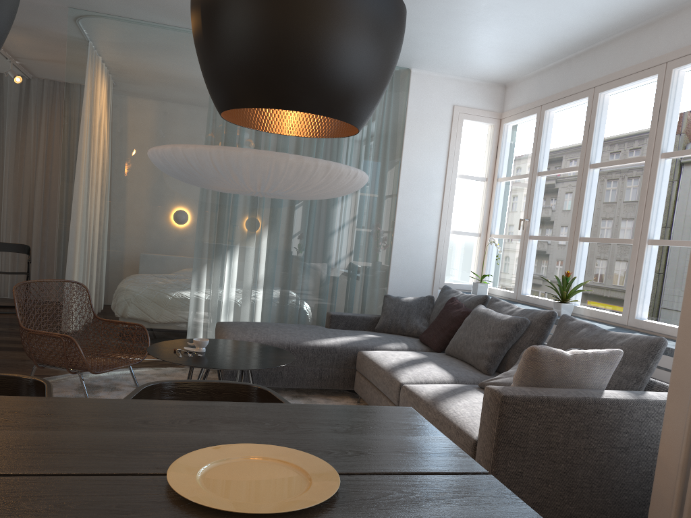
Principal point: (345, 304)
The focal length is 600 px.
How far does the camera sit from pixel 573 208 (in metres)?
4.48

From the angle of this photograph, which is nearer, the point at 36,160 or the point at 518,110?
the point at 518,110

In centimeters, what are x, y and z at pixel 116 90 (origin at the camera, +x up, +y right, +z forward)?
(173, -186, 483)

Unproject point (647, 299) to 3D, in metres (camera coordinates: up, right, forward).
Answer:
(0.26, 16.40, 32.40)

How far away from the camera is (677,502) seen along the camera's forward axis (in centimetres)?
216

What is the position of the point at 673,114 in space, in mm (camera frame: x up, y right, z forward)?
(9966, 17254, 31362)

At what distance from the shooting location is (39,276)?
7641mm

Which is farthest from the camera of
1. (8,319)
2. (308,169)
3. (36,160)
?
(36,160)

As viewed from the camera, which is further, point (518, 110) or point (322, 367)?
point (518, 110)

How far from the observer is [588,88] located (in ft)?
14.4

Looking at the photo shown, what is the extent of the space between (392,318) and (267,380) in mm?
1333

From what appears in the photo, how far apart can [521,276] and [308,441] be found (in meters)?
3.98

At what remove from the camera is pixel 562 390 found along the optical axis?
2536 millimetres

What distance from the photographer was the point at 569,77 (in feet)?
15.3

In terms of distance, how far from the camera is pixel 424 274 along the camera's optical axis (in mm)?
5682

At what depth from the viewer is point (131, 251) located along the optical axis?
5018 mm

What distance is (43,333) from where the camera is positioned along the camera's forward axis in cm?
371

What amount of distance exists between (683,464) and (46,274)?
7486mm

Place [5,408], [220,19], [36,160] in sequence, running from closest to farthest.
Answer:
[220,19] < [5,408] < [36,160]

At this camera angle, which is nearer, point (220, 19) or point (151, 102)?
point (220, 19)

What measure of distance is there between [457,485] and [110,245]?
4.35m

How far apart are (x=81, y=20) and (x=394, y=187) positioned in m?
2.90

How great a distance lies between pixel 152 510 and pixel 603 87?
4293 millimetres
